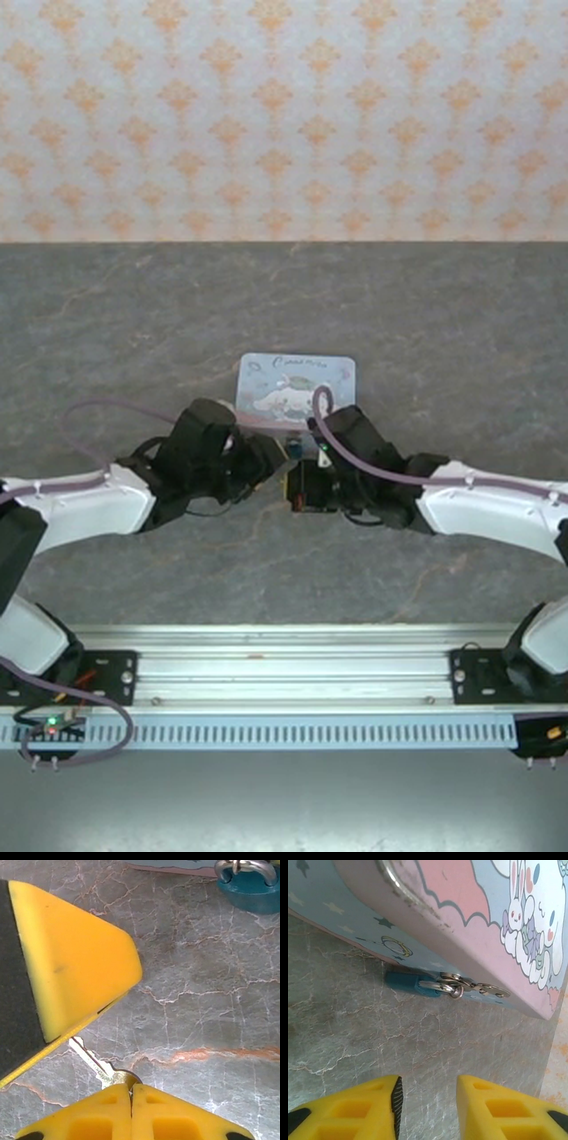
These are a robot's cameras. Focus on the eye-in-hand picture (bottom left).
**Question:** Camera-wise, the small teal padlock @ (253, 890) or the spot at pixel (227, 1049), which is closer?
**Answer:** The small teal padlock @ (253, 890)

**Question:** Work out how far the spot at pixel (129, 916) is from the spot at pixel (94, 1021). Say it as you would aloud.
**Answer:** Seven centimetres

**Question:** How far is it from the spot at pixel (185, 992) over to the small teal padlock @ (253, 890)? Say it as you would aloud.
**Answer:** Six centimetres

**Question:** From the camera, how far is the spot at pixel (257, 943)? Say it as you would aloud.
**Answer:** Thirteen centimetres

**Question:** Say which is nearer to the lens: the spot at pixel (185, 992) or the spot at pixel (94, 1021).
**Answer:** The spot at pixel (185, 992)

**Question:** Check: the spot at pixel (125, 1049) nearer than 7.7 centimetres to camera? Return a boolean.
**Answer:** False

**Question:** Which one's further back, the spot at pixel (102, 946) or the spot at pixel (129, 916)?
**Answer:** The spot at pixel (129, 916)

